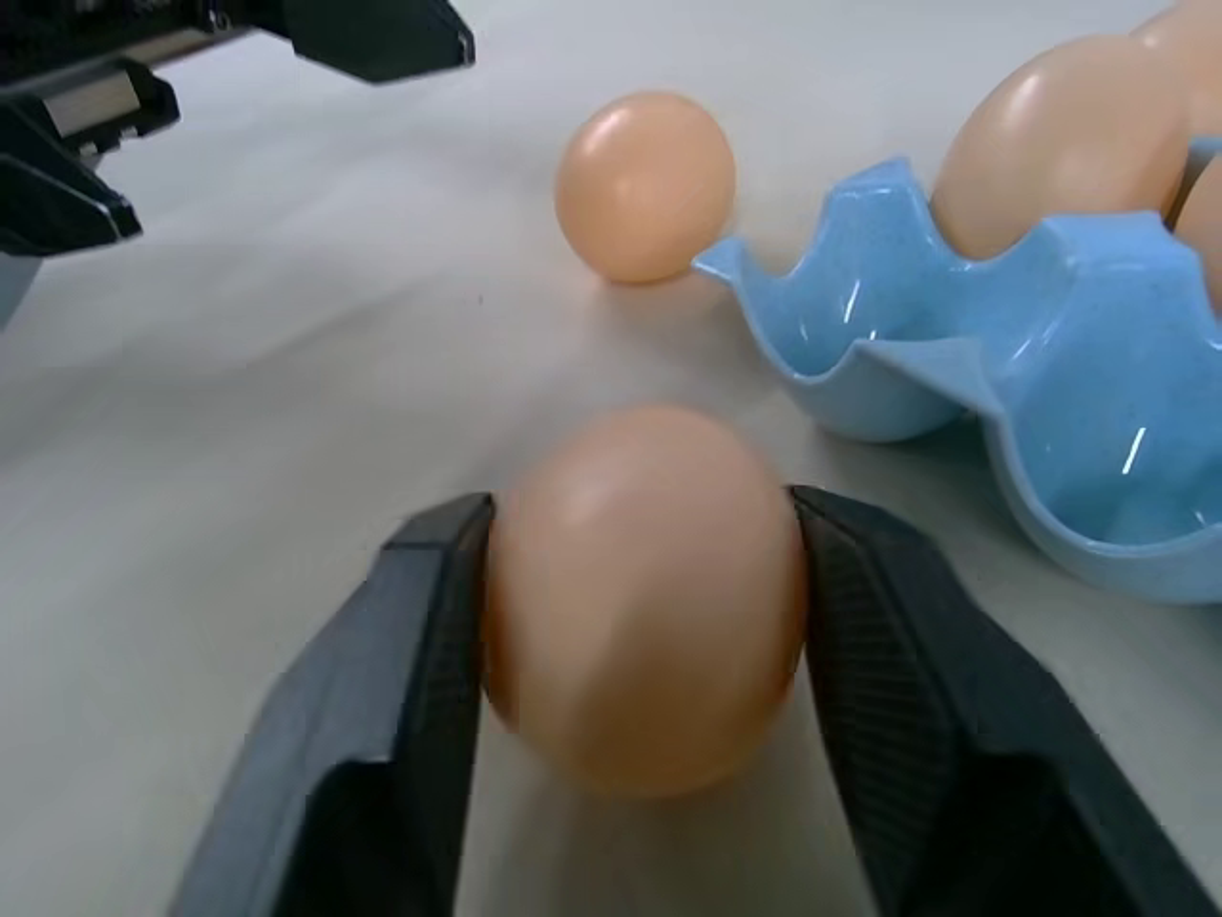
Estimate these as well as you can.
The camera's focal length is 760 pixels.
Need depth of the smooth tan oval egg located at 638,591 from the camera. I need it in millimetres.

around 80 millimetres

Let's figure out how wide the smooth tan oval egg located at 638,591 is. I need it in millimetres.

around 37 millimetres

